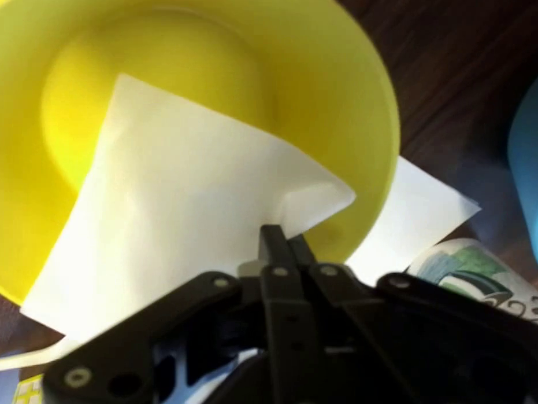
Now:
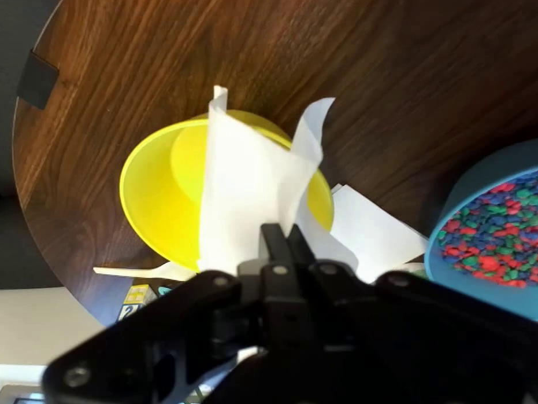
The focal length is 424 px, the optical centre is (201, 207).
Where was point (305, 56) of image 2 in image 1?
out of view
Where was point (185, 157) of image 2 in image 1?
[70, 121]
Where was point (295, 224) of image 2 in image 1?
moved
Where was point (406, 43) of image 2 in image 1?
out of view
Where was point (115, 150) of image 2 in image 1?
out of view
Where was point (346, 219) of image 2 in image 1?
hidden
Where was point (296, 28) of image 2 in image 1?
out of view
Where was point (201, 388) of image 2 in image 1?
moved
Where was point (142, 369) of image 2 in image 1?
on the gripper
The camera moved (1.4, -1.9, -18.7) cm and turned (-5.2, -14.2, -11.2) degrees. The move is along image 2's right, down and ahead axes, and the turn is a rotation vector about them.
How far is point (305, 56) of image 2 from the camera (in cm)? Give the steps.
In image 1: out of view, so can't triangulate
Estimated depth ~ 31.3 cm
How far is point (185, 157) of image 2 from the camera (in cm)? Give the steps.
In image 1: (70, 121)
Lens distortion: small
With the camera's turn undone = (70, 121) rotated by (5.2, 14.2, 11.2) degrees = (199, 71)
Parallax in y = 71 - 157 = -86 px
Pixels from centre = 71 - 207 = -136 px
Depth = (focal length * move down - pixels from centre * move ahead) / parallax = (424 * (-1.9) - (-136) * (-18.7)) / (-86) = (-805.6 - 2543.2) / (-86) = -3348.8 / (-86) = 38.9 cm
